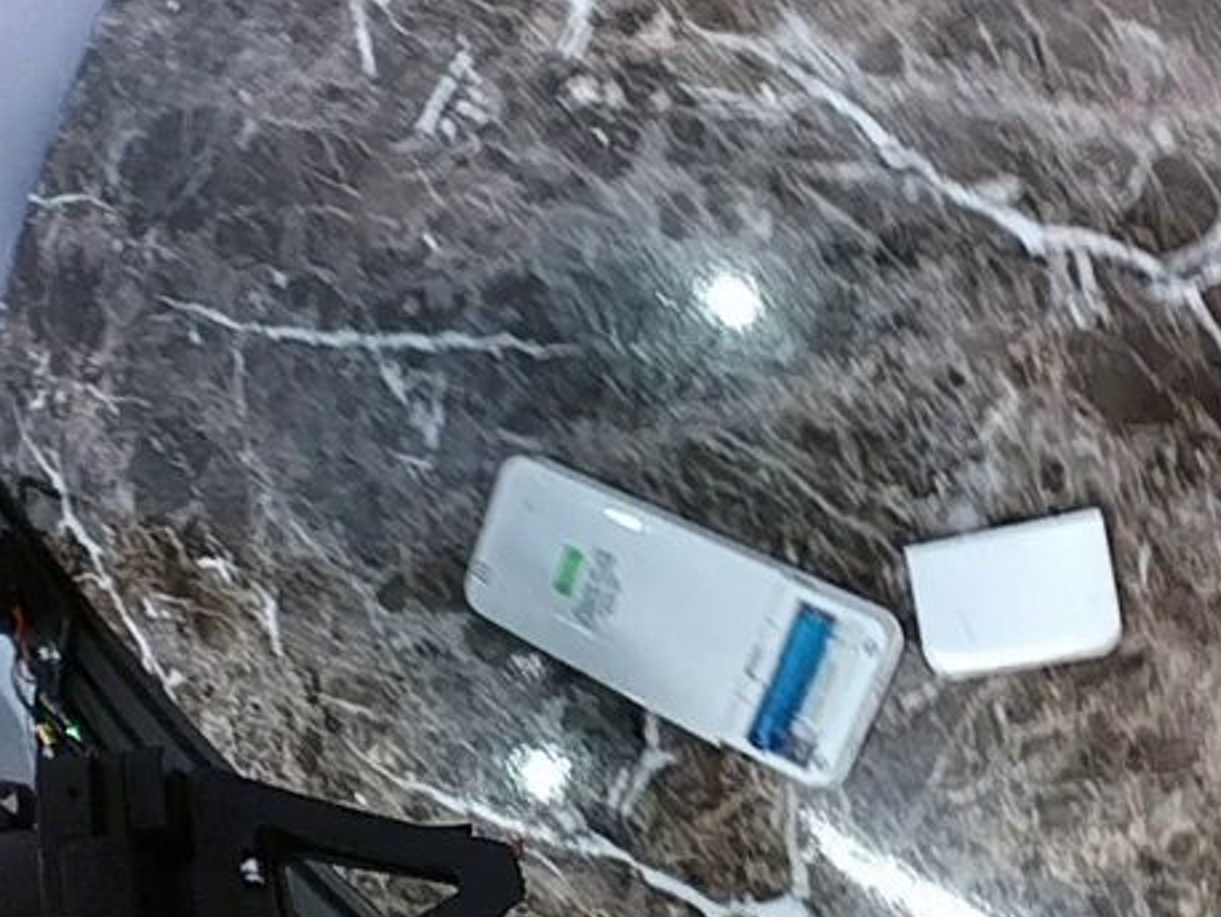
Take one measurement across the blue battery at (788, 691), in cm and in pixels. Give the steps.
Actual span ≈ 4.3 cm
Opposite edges: (765, 750), (820, 612)
Apparent span = √((820 − 765)² + (750 − 612)²) = 149 px
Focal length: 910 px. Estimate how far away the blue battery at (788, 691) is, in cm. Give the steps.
Distance = focal length × actual span / apparent span = 910 × 4.3 / 149 = 26.3 cm
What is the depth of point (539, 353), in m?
0.31
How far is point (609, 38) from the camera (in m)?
0.30
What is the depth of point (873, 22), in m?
0.26
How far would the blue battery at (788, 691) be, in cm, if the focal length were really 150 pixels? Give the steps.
Distance = focal length × actual span / apparent span = 150 × 4.3 / 149 = 4.3 cm
